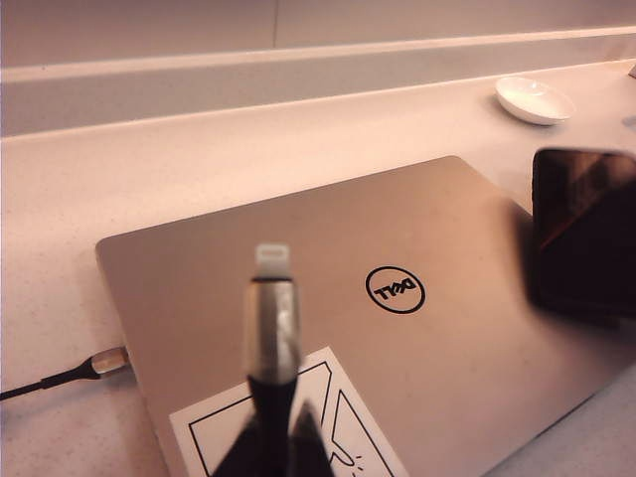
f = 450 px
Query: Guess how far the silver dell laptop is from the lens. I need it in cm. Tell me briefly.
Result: Looks like 31.0 centimetres.
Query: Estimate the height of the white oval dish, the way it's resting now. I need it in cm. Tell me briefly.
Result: It's 1.8 centimetres tall.
